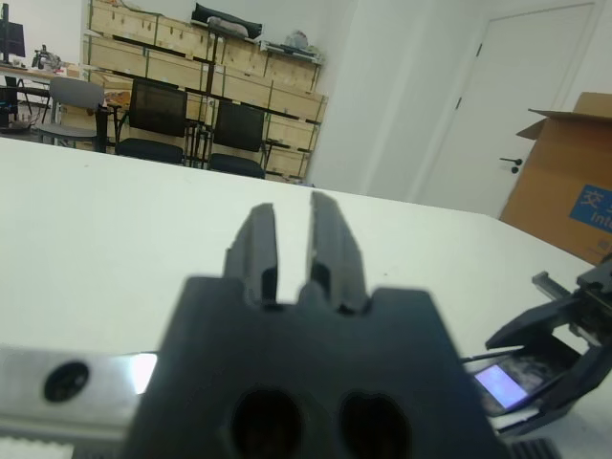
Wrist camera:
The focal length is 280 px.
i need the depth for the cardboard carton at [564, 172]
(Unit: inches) 61 inches.
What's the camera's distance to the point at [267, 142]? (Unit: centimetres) I'd say 257 centimetres.
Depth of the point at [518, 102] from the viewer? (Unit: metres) Approximately 2.03 metres.
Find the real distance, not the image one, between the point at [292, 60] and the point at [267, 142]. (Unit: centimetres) Around 83 centimetres, point to point.
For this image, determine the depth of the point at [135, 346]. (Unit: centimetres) The point at [135, 346] sits about 18 centimetres away.
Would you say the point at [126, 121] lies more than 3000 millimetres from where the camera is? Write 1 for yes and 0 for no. 0
